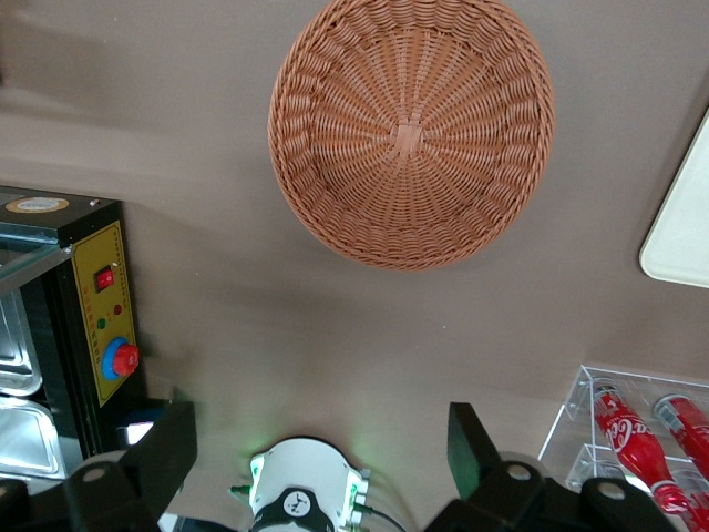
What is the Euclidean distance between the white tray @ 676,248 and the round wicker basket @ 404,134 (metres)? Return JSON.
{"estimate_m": 0.362}
